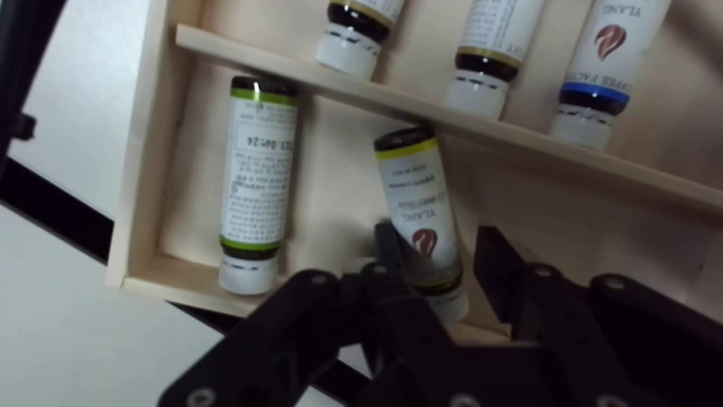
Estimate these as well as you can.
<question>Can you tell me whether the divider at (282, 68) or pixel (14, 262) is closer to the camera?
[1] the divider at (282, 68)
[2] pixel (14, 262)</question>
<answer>[1] the divider at (282, 68)</answer>
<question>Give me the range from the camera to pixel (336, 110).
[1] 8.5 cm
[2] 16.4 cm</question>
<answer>[2] 16.4 cm</answer>
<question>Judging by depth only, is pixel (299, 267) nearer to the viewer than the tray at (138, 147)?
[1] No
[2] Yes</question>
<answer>[1] No</answer>
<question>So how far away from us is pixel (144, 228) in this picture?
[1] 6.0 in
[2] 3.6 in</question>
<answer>[1] 6.0 in</answer>
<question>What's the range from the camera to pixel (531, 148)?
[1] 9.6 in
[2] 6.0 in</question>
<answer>[2] 6.0 in</answer>
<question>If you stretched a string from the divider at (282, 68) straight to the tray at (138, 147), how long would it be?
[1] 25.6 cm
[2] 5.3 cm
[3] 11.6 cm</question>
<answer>[2] 5.3 cm</answer>
